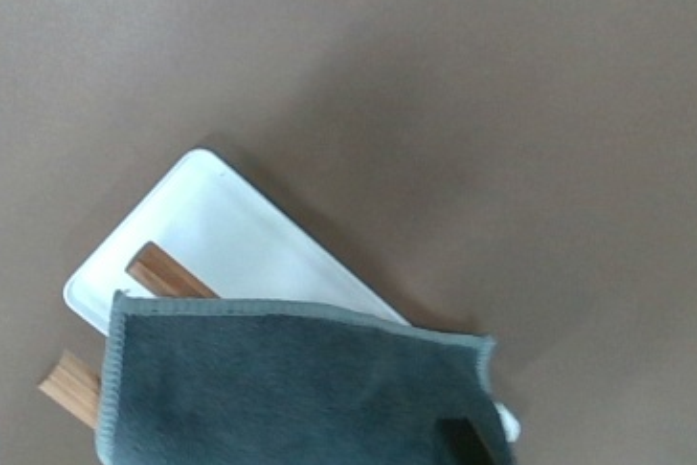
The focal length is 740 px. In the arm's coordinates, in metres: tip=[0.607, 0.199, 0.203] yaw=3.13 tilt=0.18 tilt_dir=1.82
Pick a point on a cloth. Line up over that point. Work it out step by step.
Cloth: pixel (269, 421)
Going straight down, the gripper lands at: (222, 168)
Gap right in the image ~ 0.016 m
Gap up in the image ~ -0.057 m
Image right, in the arm's axes = (cos(yaw), sin(yaw)) = (cos(3.13), sin(3.13)) = (-1.000, 0.012)
Image up, in the arm's axes = (-sin(yaw), cos(yaw)) = (-0.012, -1.000)
Move = gap right * image right + gap up * image up = 0.016 * (-1.000, 0.012) + (-0.057) * (-0.012, -1.000) = (-0.015, 0.057) m
New position = tip + move = (0.607, 0.199) + (-0.015, 0.057) = (0.592, 0.256) m
Distance to move = sqrt((-0.015)**2 + 0.057**2) = 0.059 m
Lined up before moving (within 0.02 m)? 0.059 >= 0.02, so no
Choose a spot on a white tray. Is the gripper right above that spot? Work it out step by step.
White tray: pixel (205, 215)
Going straight down, the gripper lands at: (222, 168)
Gap right in the image ~ -0.009 m
Gap up in the image ~ -0.024 m
Image right, in the arm's axes = (cos(yaw), sin(yaw)) = (cos(3.13), sin(3.13)) = (-1.000, 0.012)
Image up, in the arm's axes = (-sin(yaw), cos(yaw)) = (-0.012, -1.000)
Move = gap right * image right + gap up * image up = -0.009 * (-1.000, 0.012) + (-0.024) * (-0.012, -1.000) = (0.009, 0.024) m
New position = tip + move = (0.607, 0.199) + (0.009, 0.024) = (0.616, 0.223) m
Distance to move = sqrt(0.009**2 + 0.024**2) = 0.026 m
Lined up (within 0.02 m)? 0.026 >= 0.02, so no
